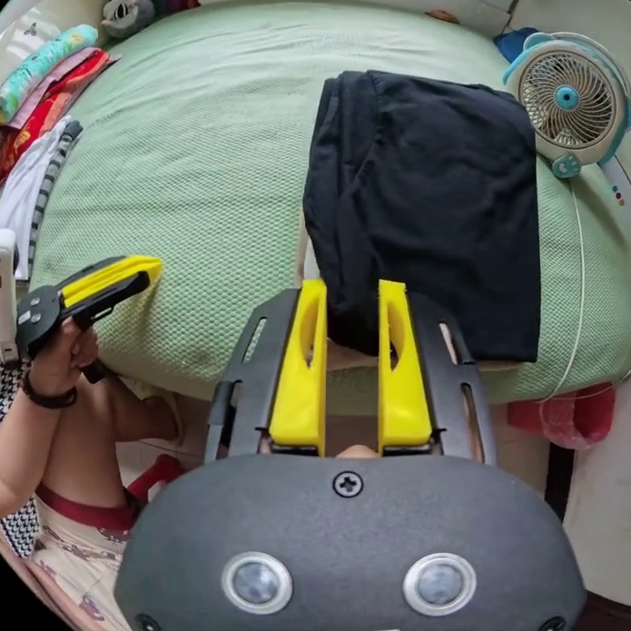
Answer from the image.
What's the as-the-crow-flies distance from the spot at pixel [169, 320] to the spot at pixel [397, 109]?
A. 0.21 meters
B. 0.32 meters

B

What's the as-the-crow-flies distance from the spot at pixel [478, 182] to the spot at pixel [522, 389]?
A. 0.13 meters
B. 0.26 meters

B

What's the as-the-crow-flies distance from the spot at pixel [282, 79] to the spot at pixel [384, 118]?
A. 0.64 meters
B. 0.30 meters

B

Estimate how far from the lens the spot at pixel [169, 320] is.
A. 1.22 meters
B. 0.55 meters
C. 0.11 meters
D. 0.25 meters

D

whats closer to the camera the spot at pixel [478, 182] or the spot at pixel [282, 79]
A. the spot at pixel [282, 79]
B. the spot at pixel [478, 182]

B

